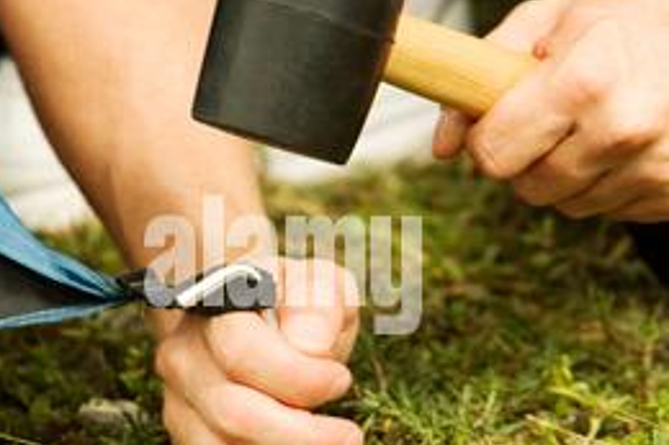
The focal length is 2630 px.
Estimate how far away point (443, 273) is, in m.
1.183
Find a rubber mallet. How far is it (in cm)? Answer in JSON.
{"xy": [330, 24], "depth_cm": 91.2}
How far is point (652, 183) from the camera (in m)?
0.976
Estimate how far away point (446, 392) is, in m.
1.029
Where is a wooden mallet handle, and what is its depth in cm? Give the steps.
Location: (454, 65)
Edge pixels: (392, 52), (518, 81)
Span in the image = √((518 − 392)² + (81 − 52)²) = 129 px
Real span ≈ 4.7 cm
Depth = focal length × real span / span in the image = 2630 × 4.7 / 129 = 95.8 cm
